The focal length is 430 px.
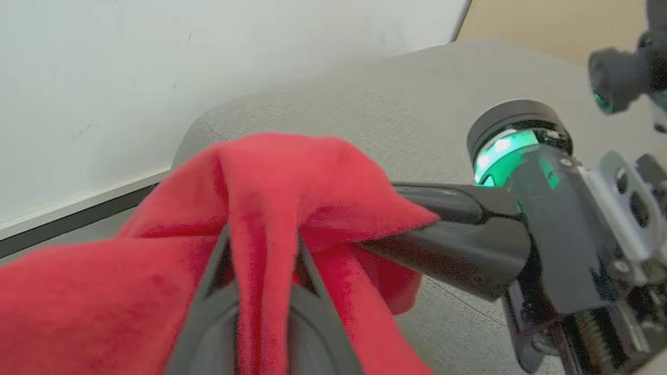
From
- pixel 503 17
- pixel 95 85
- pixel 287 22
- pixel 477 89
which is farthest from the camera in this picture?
pixel 503 17

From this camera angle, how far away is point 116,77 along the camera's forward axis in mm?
680

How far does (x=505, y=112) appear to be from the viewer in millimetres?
221

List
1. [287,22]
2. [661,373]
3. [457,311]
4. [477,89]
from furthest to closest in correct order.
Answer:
1. [287,22]
2. [477,89]
3. [457,311]
4. [661,373]

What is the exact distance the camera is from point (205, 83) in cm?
85.7

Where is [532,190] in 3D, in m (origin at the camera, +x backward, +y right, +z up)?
(-0.178, 0.074, -0.001)

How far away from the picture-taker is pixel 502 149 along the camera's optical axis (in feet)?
0.685

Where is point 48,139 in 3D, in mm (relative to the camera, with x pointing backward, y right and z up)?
(-630, -468, 82)

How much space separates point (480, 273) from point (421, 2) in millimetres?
1427

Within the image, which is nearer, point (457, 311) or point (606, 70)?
point (606, 70)

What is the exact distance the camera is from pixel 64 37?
0.577 meters

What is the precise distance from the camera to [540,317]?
0.502 ft

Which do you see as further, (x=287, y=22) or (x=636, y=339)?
(x=287, y=22)

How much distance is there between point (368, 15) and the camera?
1.219m

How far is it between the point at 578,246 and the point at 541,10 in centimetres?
162.1

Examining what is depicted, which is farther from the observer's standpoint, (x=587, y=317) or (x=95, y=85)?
(x=95, y=85)

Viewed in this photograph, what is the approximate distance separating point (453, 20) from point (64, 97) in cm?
145.7

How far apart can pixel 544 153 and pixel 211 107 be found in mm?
785

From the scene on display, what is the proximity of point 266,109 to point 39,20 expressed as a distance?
35.1 centimetres

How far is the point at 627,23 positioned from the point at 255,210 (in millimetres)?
1685

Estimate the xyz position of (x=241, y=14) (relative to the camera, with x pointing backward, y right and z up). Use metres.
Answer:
(-0.845, -0.183, 0.351)

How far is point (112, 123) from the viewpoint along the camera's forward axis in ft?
2.352

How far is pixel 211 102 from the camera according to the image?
0.882 meters
